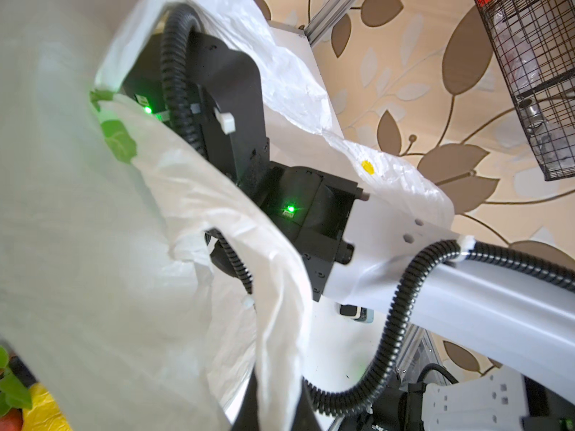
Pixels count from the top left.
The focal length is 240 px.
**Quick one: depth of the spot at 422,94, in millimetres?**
551

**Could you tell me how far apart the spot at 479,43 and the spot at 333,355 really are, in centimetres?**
60.6

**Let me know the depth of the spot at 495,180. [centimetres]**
50.9

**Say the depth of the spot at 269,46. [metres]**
0.178

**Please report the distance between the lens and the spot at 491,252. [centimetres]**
13.4

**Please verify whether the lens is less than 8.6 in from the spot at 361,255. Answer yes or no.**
Yes

